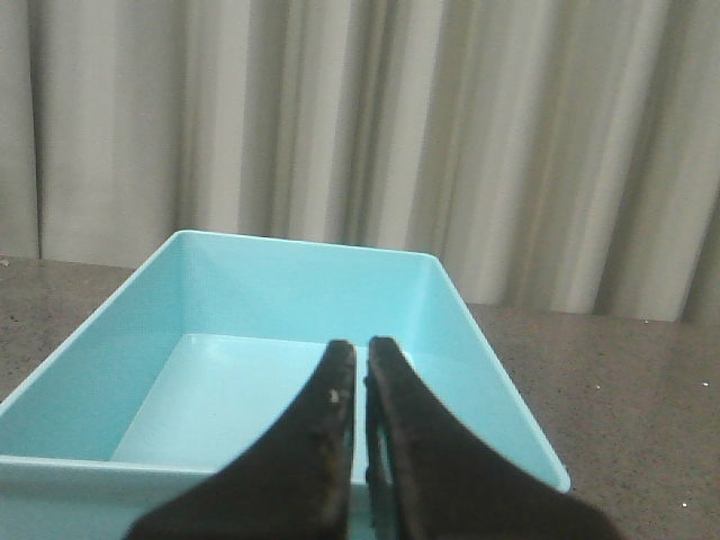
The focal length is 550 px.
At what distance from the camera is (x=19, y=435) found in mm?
243

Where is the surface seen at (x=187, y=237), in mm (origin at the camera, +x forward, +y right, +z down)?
(497, -155, -8)

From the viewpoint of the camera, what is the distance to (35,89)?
0.616m

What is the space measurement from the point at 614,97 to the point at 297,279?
431 mm

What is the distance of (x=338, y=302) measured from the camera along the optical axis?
521 mm

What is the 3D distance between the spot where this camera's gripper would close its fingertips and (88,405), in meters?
0.255

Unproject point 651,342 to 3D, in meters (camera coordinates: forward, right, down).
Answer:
(0.660, 0.343, 0.112)

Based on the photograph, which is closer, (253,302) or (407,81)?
(253,302)

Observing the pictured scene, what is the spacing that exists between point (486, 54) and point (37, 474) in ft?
2.008

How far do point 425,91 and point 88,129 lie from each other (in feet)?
1.256

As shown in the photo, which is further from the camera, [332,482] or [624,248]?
[624,248]

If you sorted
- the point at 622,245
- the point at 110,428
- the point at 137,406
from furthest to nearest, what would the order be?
the point at 622,245, the point at 137,406, the point at 110,428

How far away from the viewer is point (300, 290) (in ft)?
1.694

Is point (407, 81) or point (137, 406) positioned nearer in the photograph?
point (137, 406)

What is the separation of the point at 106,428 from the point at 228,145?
381mm

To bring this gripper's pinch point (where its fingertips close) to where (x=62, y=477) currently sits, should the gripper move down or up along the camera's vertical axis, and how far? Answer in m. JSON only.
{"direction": "down", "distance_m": 0.053}

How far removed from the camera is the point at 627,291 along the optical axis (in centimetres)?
73.0

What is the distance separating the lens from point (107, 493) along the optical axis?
0.214 meters

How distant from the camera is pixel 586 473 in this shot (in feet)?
1.330

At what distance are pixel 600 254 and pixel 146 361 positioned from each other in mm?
548

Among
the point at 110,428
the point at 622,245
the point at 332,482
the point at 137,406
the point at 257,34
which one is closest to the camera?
the point at 332,482

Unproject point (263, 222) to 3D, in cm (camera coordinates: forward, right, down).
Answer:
(70.3, -12.3, -3.2)

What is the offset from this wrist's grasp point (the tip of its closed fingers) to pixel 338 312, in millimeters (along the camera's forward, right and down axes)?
(408, -21, 28)

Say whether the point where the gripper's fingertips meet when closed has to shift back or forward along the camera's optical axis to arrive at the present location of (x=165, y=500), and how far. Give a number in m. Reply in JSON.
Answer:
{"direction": "forward", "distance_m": 0.101}

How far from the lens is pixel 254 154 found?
65.9 cm

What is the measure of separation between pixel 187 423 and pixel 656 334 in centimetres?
57.0

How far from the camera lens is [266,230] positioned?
2.329ft
